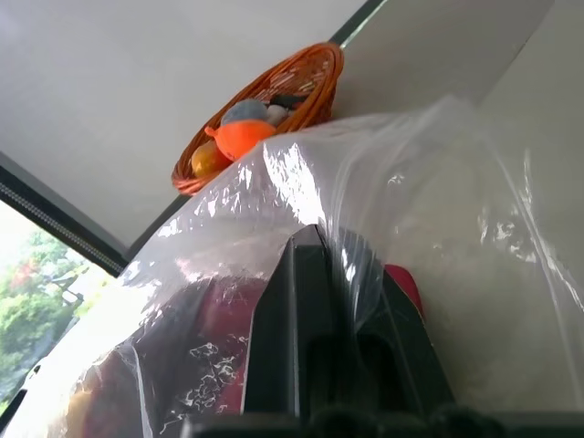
What is the distance between the camera and point <134, 136>?
1. 75.8 cm
2. 49.3 cm
-> 1
Distance from point <310, 75> to point <188, 180>?
1. 103.4 cm
2. 21.8 cm
3. 225.0 cm
4. 47.5 cm
-> 2
From where this photo was taken, how far away is point <271, 81>?
1. 32.8 cm
2. 155.2 cm
3. 55.0 cm
4. 92.4 cm
-> 3
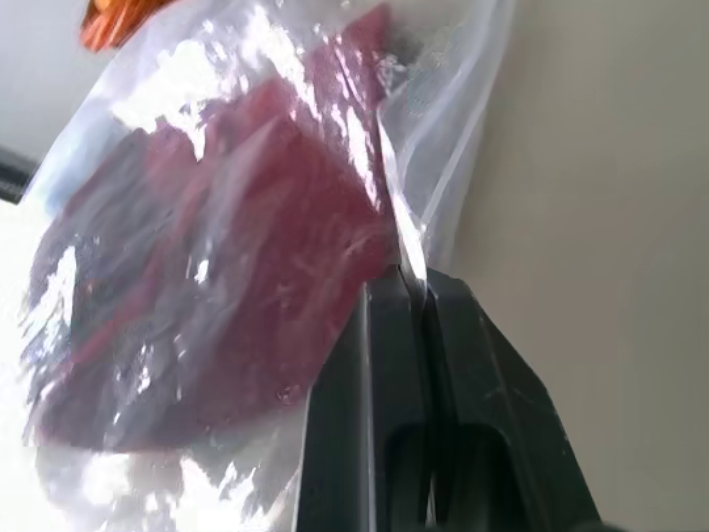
What is the distance between the camera and point <164, 135>?
1. 32.0 cm
2. 56.3 cm
3. 18.2 cm
-> 3
Distance from point <461, 470> to point <704, 515>?
1. 3.3 cm
2. 11.8 cm
3. 6.2 cm
-> 3
From where this photo was taken, how far away is point <327, 418>?
1. 6.4 cm
2. 10.0 cm
-> 1
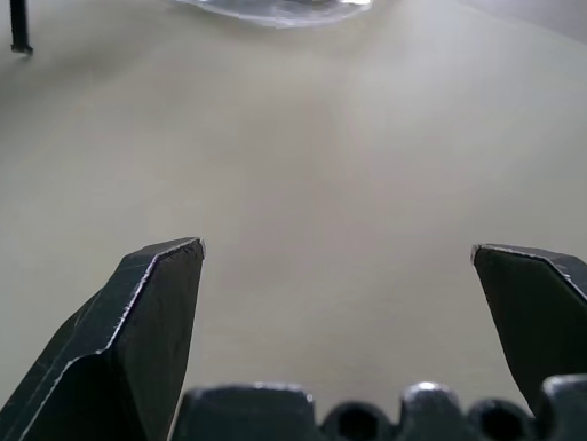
What is the distance between the camera and point <413, 4>?
1. 31.5 cm
2. 16.7 cm
-> 1
Distance from point <34, 65> to point <119, 343>?
1. 33.0 cm
2. 20.0 cm
-> 1
From where this photo was taken, how far away is point <82, 331>?
1. 11.0 cm
2. 19.9 cm
3. 36.1 cm
4. 6.1 cm
-> 4
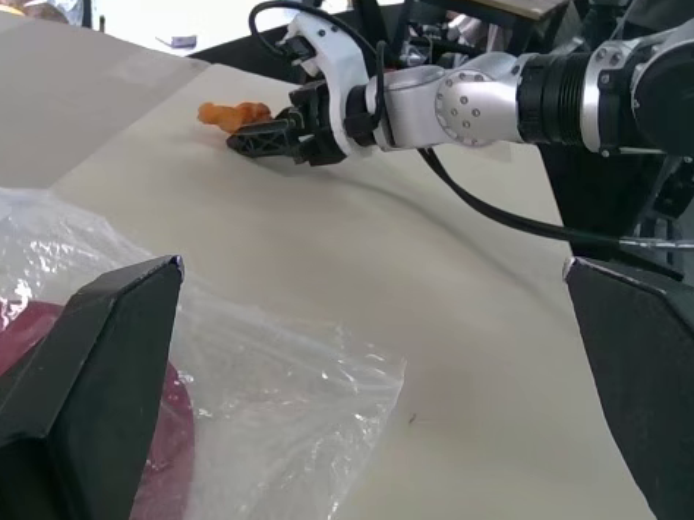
What is the distance between the camera and point <75, 270>?
1. 64.7 cm
2. 31.2 cm
3. 15.0 cm
4. 7.2 cm
-> 2
Distance from point <192, 87> to point <274, 217>?
1. 53.5 cm
2. 25.5 cm
-> 2
From where this photo was taken, how far away is point <274, 217>?
1. 41.4 cm
2. 23.6 cm
-> 1
